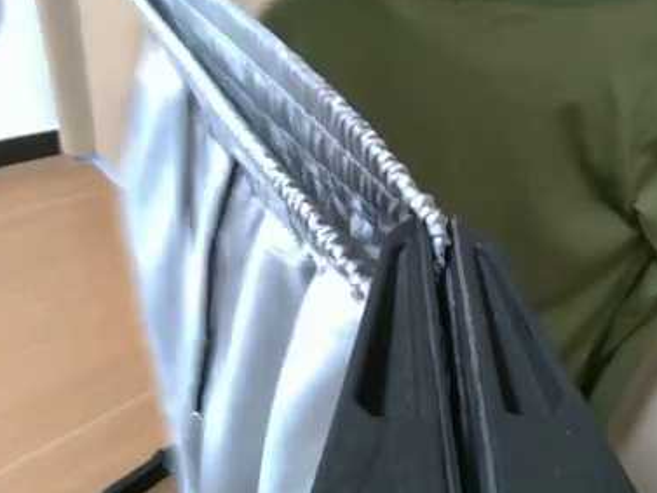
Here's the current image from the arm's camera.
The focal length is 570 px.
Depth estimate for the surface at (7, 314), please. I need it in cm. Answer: 135 cm
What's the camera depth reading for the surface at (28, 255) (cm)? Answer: 150 cm
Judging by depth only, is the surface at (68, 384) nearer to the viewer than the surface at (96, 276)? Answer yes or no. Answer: yes
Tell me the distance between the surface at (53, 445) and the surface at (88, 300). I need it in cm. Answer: 38 cm
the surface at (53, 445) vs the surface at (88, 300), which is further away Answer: the surface at (88, 300)
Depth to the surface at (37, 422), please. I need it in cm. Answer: 114 cm
